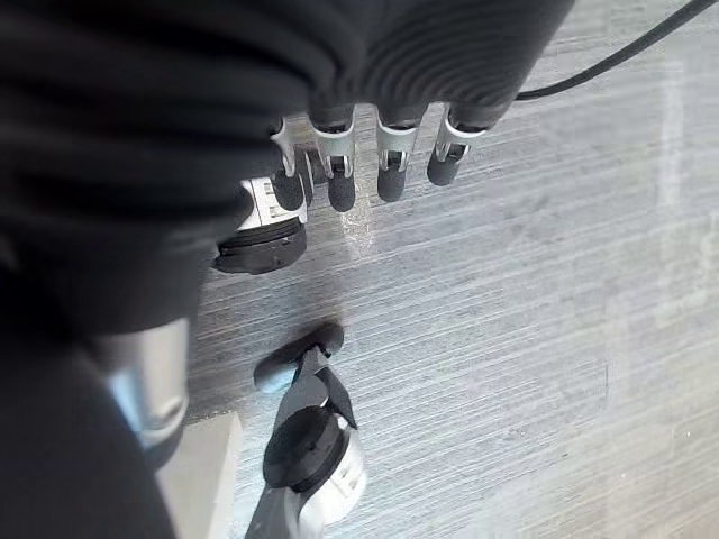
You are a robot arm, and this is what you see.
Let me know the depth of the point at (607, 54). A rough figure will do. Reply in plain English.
It's about 621 millimetres away.
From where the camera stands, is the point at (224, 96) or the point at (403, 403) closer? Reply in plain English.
Closer: the point at (224, 96)
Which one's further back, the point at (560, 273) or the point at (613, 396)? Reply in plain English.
That's the point at (613, 396).
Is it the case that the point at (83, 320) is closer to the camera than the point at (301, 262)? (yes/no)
Yes
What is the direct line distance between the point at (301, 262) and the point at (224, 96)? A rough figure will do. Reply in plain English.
Straight line: 561 millimetres.
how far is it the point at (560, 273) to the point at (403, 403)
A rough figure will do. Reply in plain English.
441 millimetres
